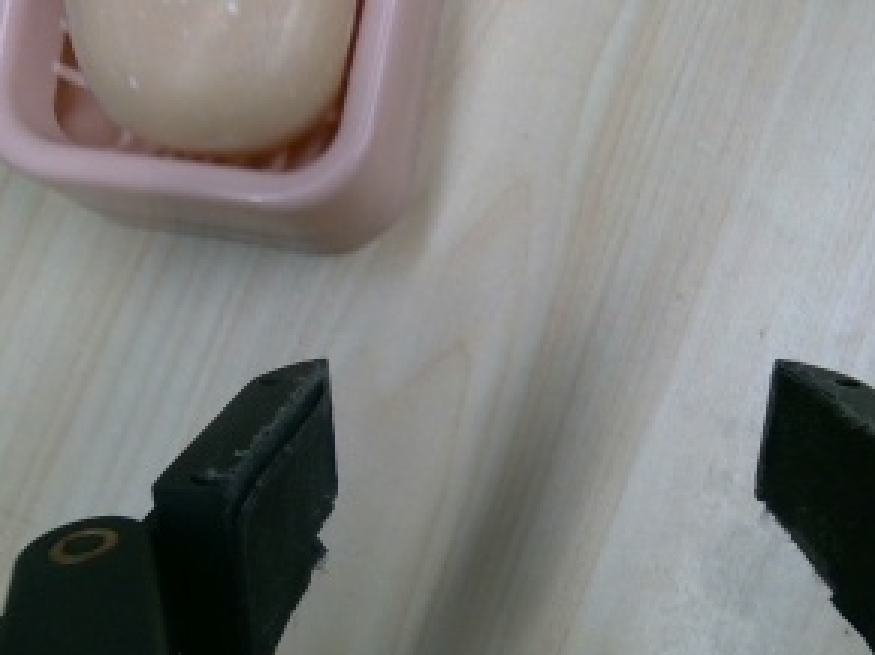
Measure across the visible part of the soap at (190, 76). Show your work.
Physical span ≈ 4.8 cm
Endpoints: (85, 76), (342, 76)
Span in the image = 342 − 85 = 257 px
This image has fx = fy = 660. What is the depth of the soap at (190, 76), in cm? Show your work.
Distance = focal length × physical span ÷ span in the image = 660 × 4.8 ÷ 257 = 12.3 cm
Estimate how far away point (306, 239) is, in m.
0.148
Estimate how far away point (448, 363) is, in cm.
15.7
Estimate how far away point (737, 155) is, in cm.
15.7
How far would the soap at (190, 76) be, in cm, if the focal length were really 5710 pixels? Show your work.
Distance = focal length × physical span ÷ span in the image = 5710 × 4.8 ÷ 257 = 106.6 cm
